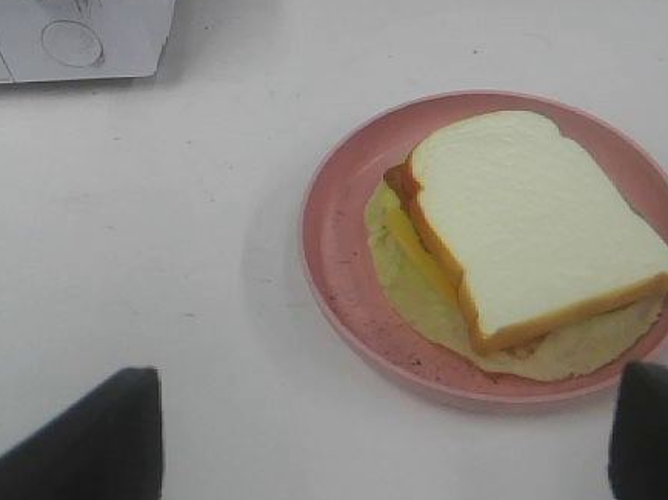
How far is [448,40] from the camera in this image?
1.792 ft

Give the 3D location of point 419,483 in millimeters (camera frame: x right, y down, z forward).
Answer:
(39, 106, 351)

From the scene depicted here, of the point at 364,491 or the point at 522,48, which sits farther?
the point at 522,48

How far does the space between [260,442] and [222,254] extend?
116 millimetres

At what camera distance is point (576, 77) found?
51.3 centimetres

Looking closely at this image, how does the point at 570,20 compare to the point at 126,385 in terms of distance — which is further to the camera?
the point at 570,20

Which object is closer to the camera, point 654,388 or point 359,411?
point 654,388

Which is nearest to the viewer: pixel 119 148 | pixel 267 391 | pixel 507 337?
pixel 507 337

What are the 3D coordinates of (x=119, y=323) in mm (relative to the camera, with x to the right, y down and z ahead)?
(-113, 39, 418)

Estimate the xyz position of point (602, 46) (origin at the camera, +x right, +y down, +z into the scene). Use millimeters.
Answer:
(191, -144, 532)

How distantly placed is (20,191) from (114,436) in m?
0.418

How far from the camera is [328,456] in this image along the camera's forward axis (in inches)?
14.31

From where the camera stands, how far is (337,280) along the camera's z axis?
416 millimetres

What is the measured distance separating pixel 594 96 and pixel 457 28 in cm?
11.6

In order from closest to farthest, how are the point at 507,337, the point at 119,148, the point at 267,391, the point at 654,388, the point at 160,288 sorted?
the point at 654,388
the point at 507,337
the point at 267,391
the point at 160,288
the point at 119,148

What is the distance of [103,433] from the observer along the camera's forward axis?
9.8cm

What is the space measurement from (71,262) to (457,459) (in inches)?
9.44

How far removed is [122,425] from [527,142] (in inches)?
13.42

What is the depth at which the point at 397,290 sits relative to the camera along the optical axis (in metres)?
0.395

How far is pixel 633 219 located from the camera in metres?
0.377

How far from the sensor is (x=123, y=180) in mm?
482

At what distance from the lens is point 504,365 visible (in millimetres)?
361

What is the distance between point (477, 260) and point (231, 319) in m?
0.136
